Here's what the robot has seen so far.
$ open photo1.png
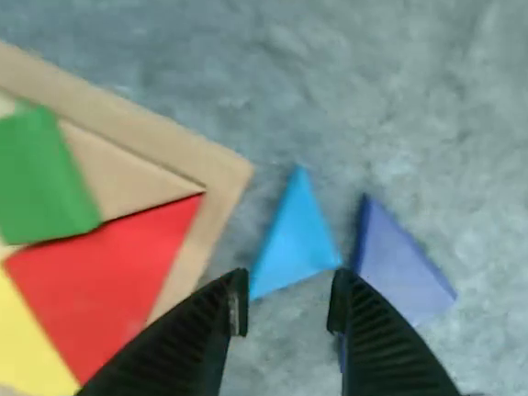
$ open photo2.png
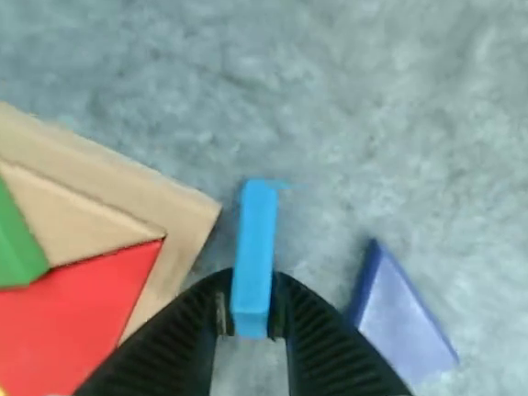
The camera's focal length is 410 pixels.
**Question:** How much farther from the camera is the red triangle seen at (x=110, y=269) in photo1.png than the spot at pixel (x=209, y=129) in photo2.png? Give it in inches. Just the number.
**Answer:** 1.1

